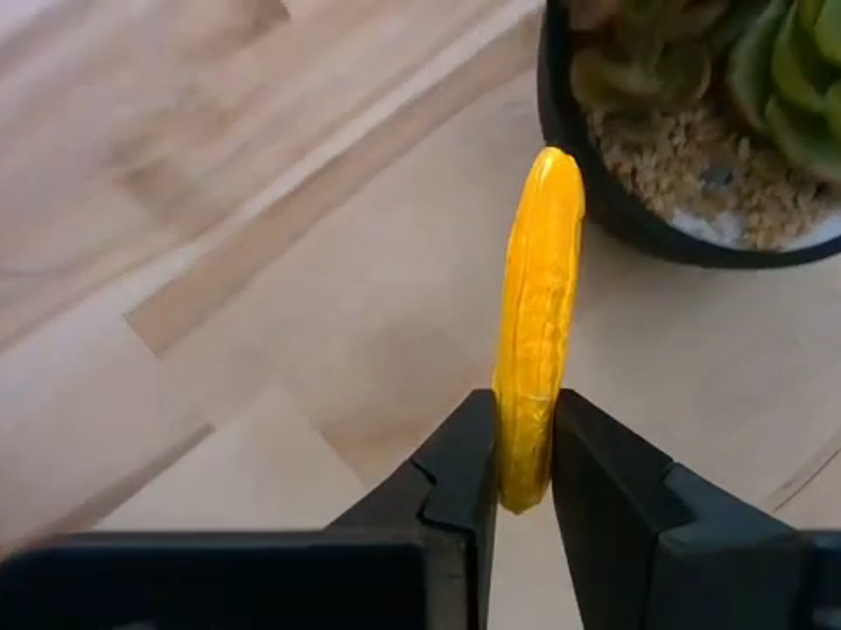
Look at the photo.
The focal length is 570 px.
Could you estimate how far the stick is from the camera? 9.8 cm.
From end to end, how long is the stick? 6.5 cm.
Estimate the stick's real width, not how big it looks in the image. 1.2 cm.
